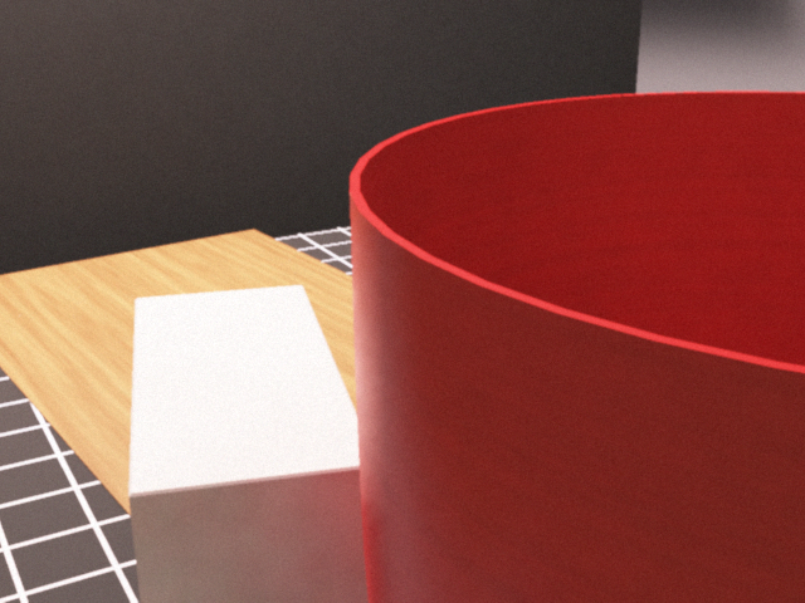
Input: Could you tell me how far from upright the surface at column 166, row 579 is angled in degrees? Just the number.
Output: 0
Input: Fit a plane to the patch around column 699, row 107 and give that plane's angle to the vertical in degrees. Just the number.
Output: 0
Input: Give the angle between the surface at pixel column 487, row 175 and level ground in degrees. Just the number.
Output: 90
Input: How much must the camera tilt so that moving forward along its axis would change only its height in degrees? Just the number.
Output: 70
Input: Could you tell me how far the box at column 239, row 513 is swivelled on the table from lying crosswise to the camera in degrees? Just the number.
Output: 77
